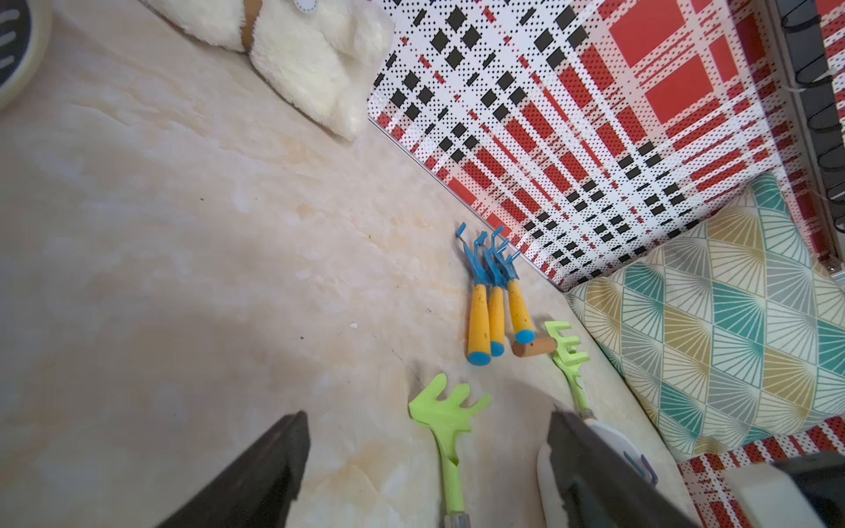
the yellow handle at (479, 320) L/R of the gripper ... right
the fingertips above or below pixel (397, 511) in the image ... above
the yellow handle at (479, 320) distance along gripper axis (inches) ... 8.7
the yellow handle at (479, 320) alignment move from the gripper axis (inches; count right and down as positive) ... 2.5, 5.1
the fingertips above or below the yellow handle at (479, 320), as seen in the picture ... below
